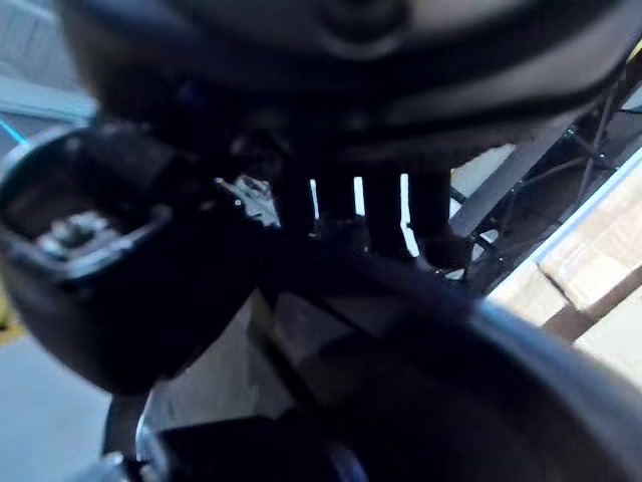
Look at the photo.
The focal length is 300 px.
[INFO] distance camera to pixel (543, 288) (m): 0.39
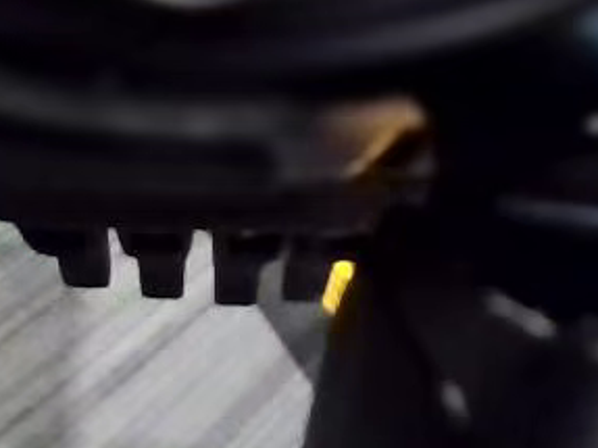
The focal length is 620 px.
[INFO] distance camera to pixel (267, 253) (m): 0.12
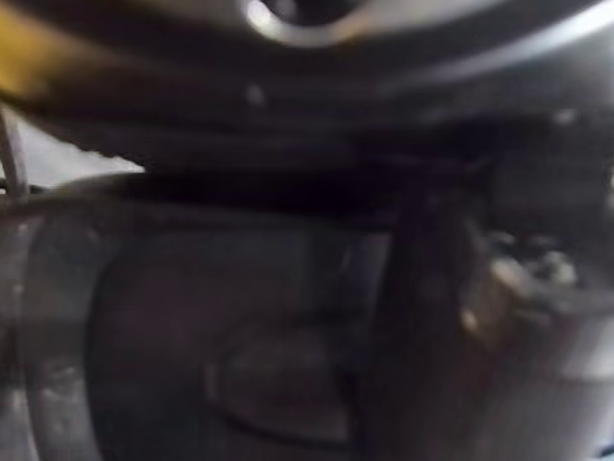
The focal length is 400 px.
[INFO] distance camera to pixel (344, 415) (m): 0.08
